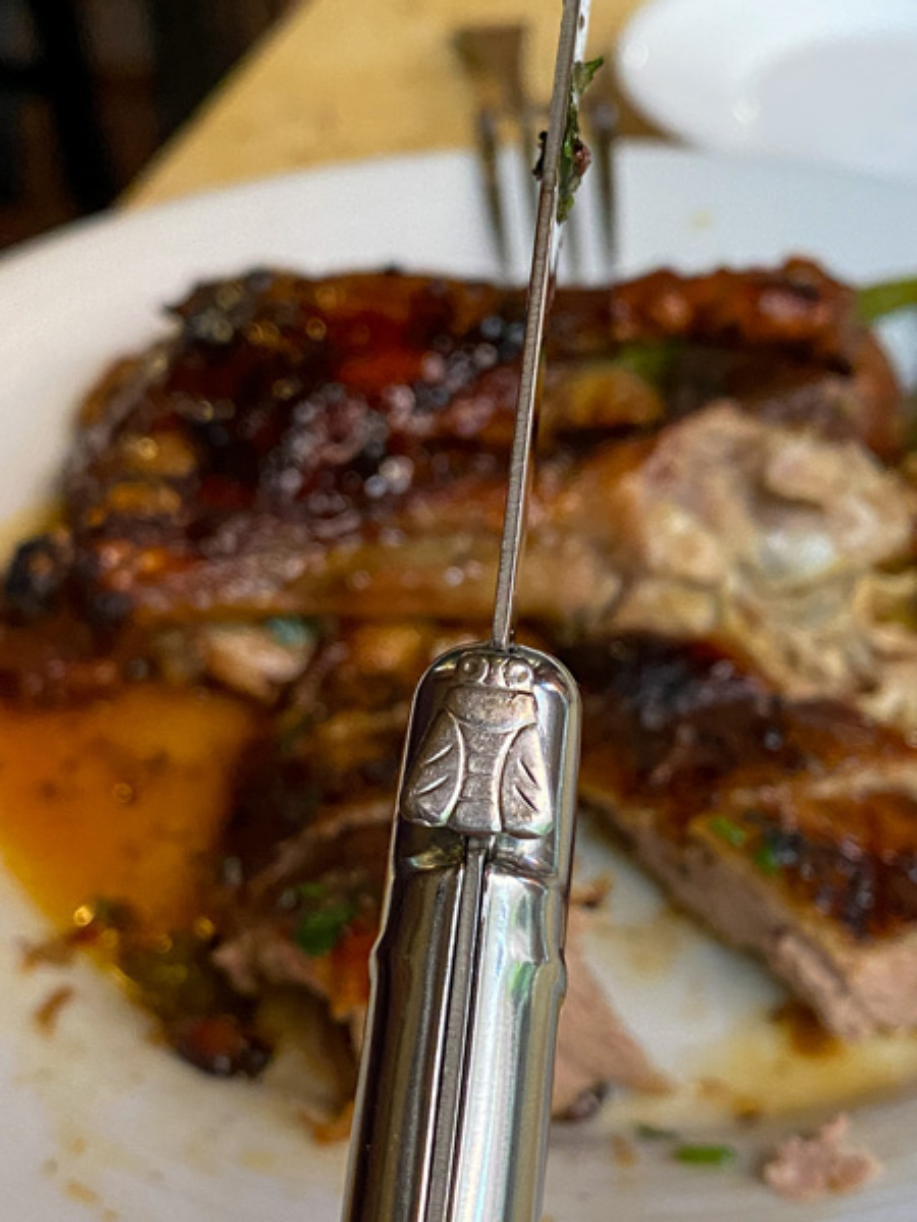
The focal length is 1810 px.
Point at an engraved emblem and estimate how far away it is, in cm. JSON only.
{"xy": [483, 754], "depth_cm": 13.6}
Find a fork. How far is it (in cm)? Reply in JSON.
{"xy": [522, 149], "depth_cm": 38.3}
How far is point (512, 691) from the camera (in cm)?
13.7
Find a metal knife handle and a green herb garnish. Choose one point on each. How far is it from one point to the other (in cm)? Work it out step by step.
Metal knife handle: at (471, 948), depth ≈ 13.2 cm
Green herb garnish: at (573, 141), depth ≈ 14.1 cm
Offset in the image plane ≈ 6.1 cm
Depth offset = 14.1 − 13.2 = 0.9 cm
Straight-line distance = √(offset in the image plane² + depth offset²) = √(6.1² + 0.9²) = 6.2 cm
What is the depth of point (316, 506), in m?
0.304
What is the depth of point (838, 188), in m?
0.369
